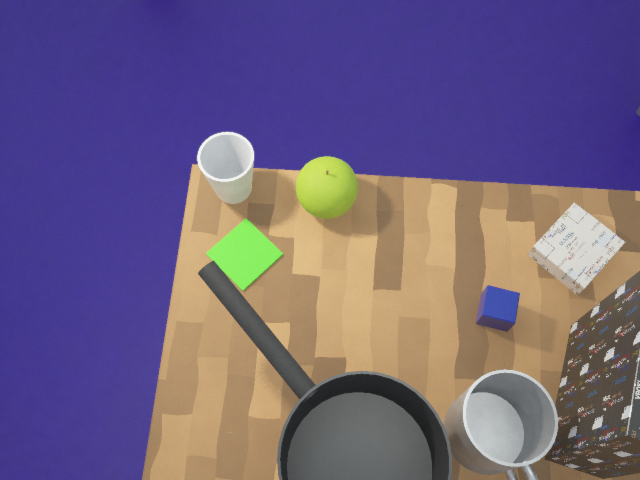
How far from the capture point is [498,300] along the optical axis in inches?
30.94

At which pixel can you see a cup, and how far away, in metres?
[228,164], 0.873 metres

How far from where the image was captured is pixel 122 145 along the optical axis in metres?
1.90

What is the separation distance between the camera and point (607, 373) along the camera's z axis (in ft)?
2.10

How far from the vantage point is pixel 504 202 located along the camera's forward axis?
2.874ft

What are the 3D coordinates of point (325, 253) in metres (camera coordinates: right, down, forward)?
(0.007, 0.017, 0.849)

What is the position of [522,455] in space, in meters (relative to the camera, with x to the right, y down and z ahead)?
(0.217, 0.231, 0.733)

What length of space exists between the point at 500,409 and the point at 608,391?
6.65 inches

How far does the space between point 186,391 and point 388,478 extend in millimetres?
246

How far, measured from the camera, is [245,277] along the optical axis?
2.732 ft

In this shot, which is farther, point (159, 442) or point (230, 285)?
point (159, 442)

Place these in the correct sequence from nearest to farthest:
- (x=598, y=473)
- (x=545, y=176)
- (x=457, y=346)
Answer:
(x=598, y=473)
(x=457, y=346)
(x=545, y=176)

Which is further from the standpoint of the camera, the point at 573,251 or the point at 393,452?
the point at 573,251

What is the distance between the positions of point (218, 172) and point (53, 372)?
3.350 feet

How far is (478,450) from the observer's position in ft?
2.13

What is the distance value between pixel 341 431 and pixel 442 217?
0.29 meters

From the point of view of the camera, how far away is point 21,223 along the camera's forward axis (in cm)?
180.7

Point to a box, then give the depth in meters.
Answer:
(576, 248), 0.822 meters

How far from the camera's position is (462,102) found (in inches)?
76.87
